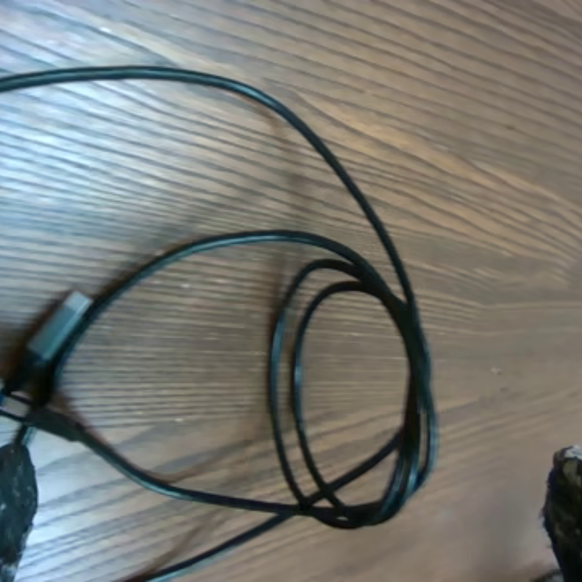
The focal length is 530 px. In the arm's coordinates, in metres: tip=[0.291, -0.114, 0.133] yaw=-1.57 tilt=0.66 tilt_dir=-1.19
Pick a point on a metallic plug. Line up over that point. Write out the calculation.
Metallic plug: pixel (57, 330)
Where the gripper would land: (83, 309)
Offset right in the image: about -0.011 m
Offset up in the image: about -0.006 m
Image right, in the arm's axes = (cos(yaw), sin(yaw)) = (cos(-1.57), sin(-1.57)) = (0.001, -1.000)
Image up, in the arm's axes = (-sin(yaw), cos(yaw)) = (1.000, 0.001)
Move = offset right * image right + offset up * image up = -0.011 * (0.001, -1.000) + (-0.006) * (1.000, 0.001) = (-0.006, 0.011) m
Target = tip + move = (0.291, -0.114) + (-0.006, 0.011) = (0.285, -0.103) m
Length of the move = sqrt((-0.006)^2 + 0.011^2) = 0.013 m
Lined up already (within 0.02 m)? 0.013 < 0.02, so yes
